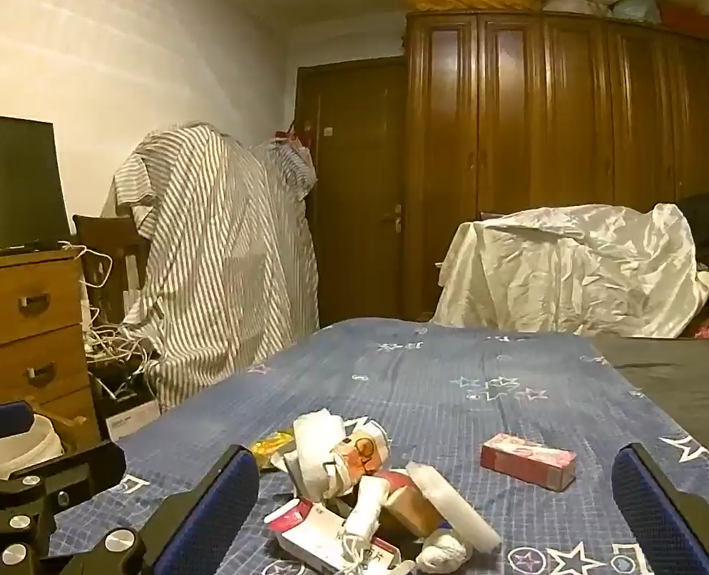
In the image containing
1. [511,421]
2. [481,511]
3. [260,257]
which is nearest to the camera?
[481,511]

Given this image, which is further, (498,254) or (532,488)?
(498,254)

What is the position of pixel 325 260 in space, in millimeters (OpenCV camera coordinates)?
(-228, -212, 3431)

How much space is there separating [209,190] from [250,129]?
1.38 meters

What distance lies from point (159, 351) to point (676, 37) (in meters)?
3.39

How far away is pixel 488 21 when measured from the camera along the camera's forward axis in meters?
2.39

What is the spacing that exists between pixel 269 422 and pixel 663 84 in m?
2.85

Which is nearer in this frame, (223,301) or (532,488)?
(532,488)

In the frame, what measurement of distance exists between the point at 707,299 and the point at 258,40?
3545 millimetres

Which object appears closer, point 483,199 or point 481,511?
point 481,511

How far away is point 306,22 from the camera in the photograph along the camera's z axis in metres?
3.38

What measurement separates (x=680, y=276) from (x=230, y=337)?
2039 mm

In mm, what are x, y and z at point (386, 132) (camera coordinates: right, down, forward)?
(219, -1205, 3248)

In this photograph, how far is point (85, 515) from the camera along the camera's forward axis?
0.34 m

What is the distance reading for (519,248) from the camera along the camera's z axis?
5.728ft

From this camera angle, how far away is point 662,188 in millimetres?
2084

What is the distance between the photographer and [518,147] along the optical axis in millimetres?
2405

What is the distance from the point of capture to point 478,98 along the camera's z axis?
2.47m

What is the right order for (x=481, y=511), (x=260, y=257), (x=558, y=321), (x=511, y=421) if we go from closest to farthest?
1. (x=481, y=511)
2. (x=511, y=421)
3. (x=558, y=321)
4. (x=260, y=257)

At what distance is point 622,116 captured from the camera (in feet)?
7.03

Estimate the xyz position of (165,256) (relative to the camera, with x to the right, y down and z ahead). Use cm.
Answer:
(-86.3, -15.0, 186.0)

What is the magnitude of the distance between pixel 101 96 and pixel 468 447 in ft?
7.48

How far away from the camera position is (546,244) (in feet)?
5.78
